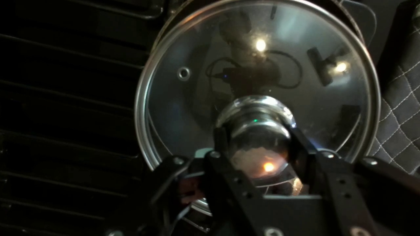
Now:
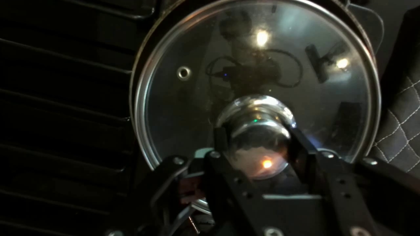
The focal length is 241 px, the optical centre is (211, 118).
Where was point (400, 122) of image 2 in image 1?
[392, 109]
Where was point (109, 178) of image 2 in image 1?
[124, 165]
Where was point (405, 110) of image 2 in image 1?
[396, 97]
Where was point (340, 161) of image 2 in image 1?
on the gripper
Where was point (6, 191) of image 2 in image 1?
[32, 177]
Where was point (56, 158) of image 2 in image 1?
[77, 146]
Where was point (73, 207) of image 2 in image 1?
[93, 191]
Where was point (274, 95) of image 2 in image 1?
moved
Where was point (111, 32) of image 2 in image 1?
[124, 32]
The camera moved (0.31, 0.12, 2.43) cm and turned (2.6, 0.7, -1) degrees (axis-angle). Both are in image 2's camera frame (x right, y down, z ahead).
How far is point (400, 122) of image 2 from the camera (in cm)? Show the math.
Match in image 1: (392, 109)
Lens distortion: small
Corrected for the turn = (392, 109) rotated by (-2.6, -0.7, 1) degrees = (387, 123)
Shift in x = 387 - 400 = -13 px
Pixels from centre = 387 - 211 = 176 px
Depth = (focal length * move right - pixels from centre * move ahead) / shift = (241 * 0.31 - 176 * 2.43) / (-13) = (74.71 - 427.68) / (-13) = -352.97 / (-13) = 27.2 cm
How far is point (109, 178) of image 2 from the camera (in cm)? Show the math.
Match in image 1: (124, 165)
Lens distortion: small
Corrected for the turn = (124, 165) rotated by (-2.6, -0.7, 1) degrees = (119, 175)
Shift in x = 119 - 109 = 10 px
Pixels from centre = 119 - 211 = -92 px
Depth = (focal length * move right - pixels from centre * move ahead) / shift = (241 * 0.31 - (-92) * 2.43) / 10 = (74.71 - (-223.56)) / 10 = 298.27 / 10 = 29.8 cm
